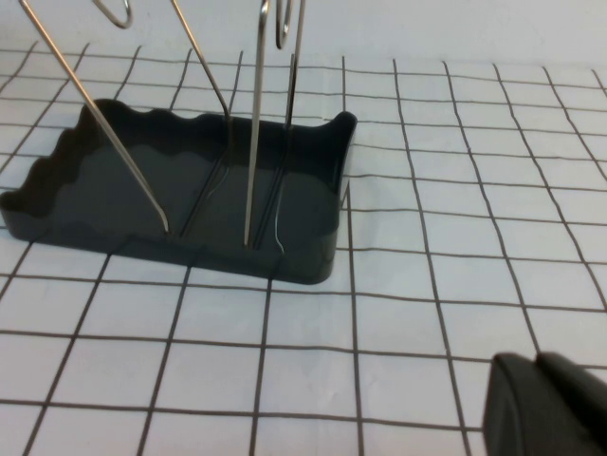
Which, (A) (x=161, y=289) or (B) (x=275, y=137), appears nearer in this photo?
(A) (x=161, y=289)

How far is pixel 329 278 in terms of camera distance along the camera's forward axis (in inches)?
13.59

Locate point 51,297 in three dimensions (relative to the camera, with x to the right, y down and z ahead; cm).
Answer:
(-13.9, 3.2, 32.3)

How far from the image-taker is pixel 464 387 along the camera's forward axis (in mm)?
295

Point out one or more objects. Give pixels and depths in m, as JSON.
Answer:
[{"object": "rack", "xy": [114, 190], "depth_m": 0.399}]

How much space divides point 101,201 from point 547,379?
0.341 meters

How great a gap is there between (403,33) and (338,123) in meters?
0.194

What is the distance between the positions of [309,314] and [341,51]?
0.342 metres

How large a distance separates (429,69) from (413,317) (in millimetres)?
318

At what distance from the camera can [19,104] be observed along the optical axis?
0.479 m

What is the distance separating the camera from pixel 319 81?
0.532 m

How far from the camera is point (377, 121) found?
0.487 meters

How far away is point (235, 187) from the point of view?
1.348ft

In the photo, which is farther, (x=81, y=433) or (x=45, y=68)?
(x=45, y=68)

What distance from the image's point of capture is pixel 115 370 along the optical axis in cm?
29.1

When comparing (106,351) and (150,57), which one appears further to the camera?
(150,57)

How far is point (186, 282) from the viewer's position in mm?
337

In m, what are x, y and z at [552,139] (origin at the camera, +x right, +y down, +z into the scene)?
(0.207, -0.084, 0.480)
